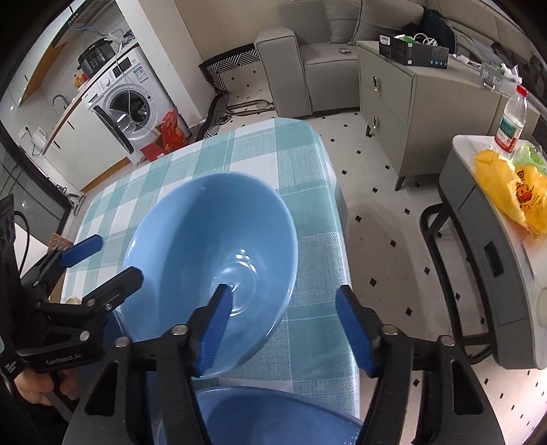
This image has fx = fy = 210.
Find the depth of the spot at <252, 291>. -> 199 millimeters
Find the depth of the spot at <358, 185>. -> 775 millimeters
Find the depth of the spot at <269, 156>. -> 301 millimeters
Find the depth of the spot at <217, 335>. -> 85 millimeters
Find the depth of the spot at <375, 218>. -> 695 millimeters
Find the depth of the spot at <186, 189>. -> 184 millimeters
